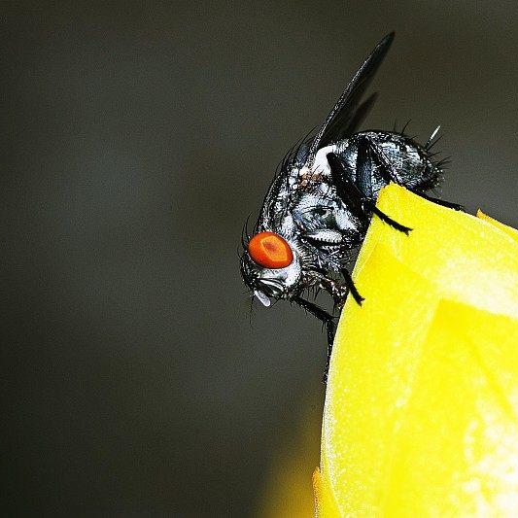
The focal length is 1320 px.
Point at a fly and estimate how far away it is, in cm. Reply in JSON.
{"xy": [330, 202], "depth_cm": 4.9}
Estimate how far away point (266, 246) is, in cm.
4.3
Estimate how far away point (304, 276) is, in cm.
4.8
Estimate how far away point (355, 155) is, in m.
0.050
